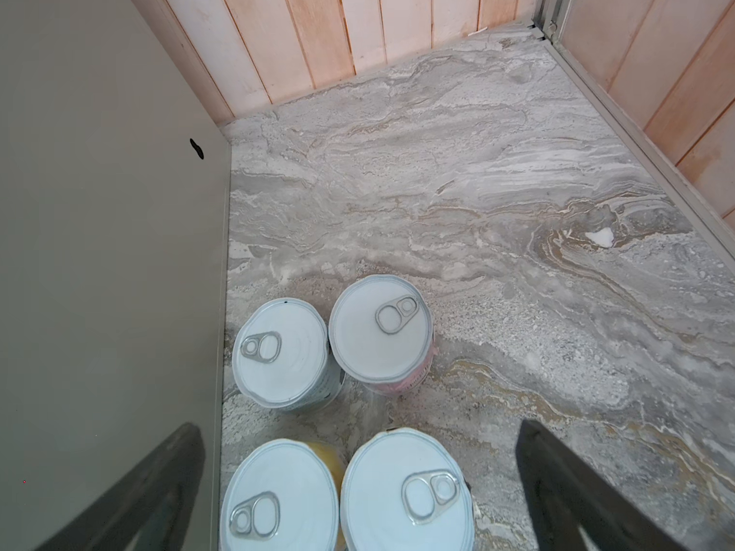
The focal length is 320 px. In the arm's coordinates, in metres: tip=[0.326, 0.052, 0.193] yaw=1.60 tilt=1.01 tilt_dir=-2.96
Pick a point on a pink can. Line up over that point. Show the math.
Pink can: pixel (380, 330)
Where the gripper would land: (400, 448)
Gap right in the image ≈ -0.009 m
Gap up in the image ≈ 0.069 m
Image right, in the arm's axes = (cos(yaw), sin(yaw)) = (cos(1.60), sin(1.60)) = (-0.029, 1.000)
Image up, in the arm's axes = (-sin(yaw), cos(yaw)) = (-1.000, -0.029)
Move = gap right × image right + gap up × image up = -0.009 × (-0.029, 1.000) + 0.069 × (-1.000, -0.029) = (-0.069, -0.011) m
New position = tip + move = (0.326, 0.052) + (-0.069, -0.011) = (0.257, 0.041) m
Length of the move = √((-0.069)² + (-0.011)²) = 0.070 m
Lined up before the move (within 0.02 m)? 0.070 ≥ 0.02, so no
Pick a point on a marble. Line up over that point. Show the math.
Marble: pixel (451, 172)
Where the gripper would land: (400, 448)
Gap right in the image ≈ 0.069 m
Gap up in the image ≈ 0.248 m
Image right, in the arm's axes = (cos(yaw), sin(yaw)) = (cos(1.60), sin(1.60)) = (-0.029, 1.000)
Image up, in the arm's axes = (-sin(yaw), cos(yaw)) = (-1.000, -0.029)
Move = gap right × image right + gap up × image up = 0.069 × (-0.029, 1.000) + 0.248 × (-1.000, -0.029) = (-0.250, 0.062) m
New position = tip + move = (0.326, 0.052) + (-0.250, 0.062) = (0.076, 0.114) m
Length of the move = √((-0.250)² + 0.062²) = 0.258 m
Lined up before the move (within 0.02 m)? 0.258 ≥ 0.02, so no
